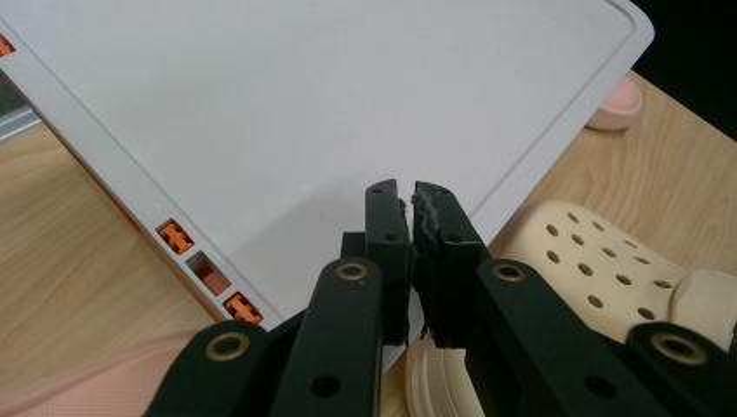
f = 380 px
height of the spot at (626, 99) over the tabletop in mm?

29 millimetres

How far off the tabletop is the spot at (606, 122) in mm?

16 millimetres

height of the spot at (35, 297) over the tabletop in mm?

0 millimetres

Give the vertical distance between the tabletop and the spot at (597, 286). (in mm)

60 millimetres

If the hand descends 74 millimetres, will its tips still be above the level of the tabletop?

Yes

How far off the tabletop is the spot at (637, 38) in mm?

171 millimetres

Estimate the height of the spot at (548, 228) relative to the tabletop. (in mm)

50 millimetres

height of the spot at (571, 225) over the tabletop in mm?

53 millimetres

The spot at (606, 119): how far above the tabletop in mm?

18 millimetres

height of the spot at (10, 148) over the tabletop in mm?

0 millimetres

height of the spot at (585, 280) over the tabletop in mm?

57 millimetres

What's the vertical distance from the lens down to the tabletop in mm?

268 millimetres

